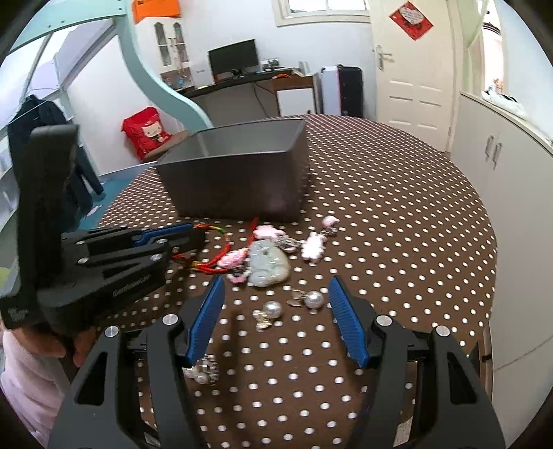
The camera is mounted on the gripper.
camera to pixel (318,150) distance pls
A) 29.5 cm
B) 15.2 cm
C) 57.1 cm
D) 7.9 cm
A

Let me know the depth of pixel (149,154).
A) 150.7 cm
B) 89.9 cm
A

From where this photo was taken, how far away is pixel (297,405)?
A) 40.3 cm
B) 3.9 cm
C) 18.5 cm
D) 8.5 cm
D

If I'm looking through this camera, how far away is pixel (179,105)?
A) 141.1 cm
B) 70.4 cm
B

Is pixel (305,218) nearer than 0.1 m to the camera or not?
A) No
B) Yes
A

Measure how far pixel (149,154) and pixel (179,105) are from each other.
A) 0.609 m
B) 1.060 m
B

